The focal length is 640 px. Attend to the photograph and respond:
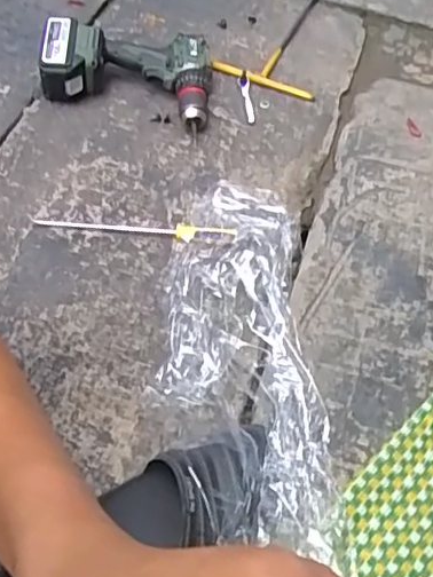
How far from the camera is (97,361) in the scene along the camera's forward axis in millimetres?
728

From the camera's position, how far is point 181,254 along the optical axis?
795 mm

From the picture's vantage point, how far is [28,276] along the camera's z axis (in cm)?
77.7

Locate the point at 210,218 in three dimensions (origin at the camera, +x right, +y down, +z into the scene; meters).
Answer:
(-0.008, -0.092, 0.826)

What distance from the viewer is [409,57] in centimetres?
103.3

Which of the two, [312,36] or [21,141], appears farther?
[312,36]

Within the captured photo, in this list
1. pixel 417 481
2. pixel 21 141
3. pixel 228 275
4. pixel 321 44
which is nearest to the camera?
pixel 417 481

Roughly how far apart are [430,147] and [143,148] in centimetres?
42.2

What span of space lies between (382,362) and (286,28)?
0.616m

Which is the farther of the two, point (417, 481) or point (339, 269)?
point (339, 269)

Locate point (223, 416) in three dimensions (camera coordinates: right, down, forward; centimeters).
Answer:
(0.8, 13.6, 69.4)

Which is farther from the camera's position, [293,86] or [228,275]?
[293,86]

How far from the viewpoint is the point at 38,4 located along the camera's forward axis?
103.5 cm

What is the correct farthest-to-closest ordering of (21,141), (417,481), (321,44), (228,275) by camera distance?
(321,44)
(21,141)
(228,275)
(417,481)

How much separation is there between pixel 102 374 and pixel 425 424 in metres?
0.354

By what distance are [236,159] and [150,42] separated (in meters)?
0.270

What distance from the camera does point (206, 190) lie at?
0.856m

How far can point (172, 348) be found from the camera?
0.731 m

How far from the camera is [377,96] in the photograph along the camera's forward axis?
969 millimetres

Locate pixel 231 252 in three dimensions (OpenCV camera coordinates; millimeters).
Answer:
(18, -44, 764)

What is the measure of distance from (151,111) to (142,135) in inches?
1.77

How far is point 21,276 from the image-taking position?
777 millimetres

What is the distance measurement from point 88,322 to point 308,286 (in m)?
0.271
